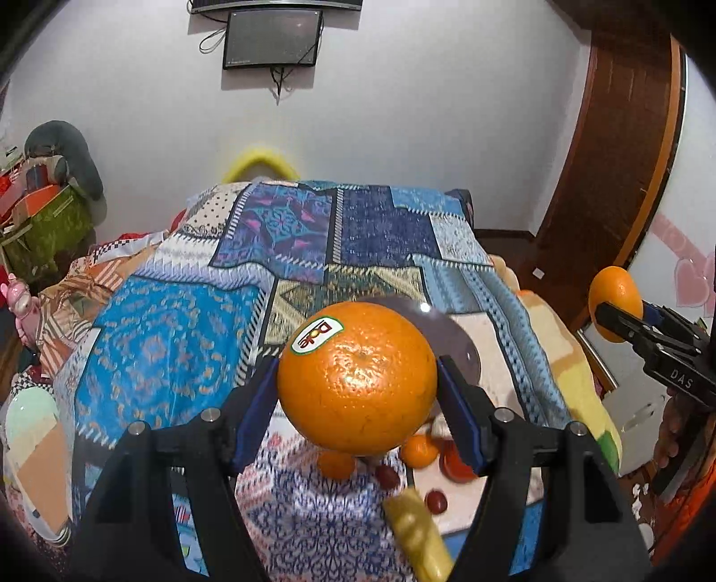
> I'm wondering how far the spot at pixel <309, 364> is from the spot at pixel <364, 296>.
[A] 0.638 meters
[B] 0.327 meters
[B]
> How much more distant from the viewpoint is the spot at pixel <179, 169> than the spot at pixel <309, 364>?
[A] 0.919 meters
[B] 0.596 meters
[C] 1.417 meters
[A]
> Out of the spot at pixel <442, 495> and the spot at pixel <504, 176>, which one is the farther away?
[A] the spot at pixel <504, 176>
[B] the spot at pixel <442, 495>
[A]
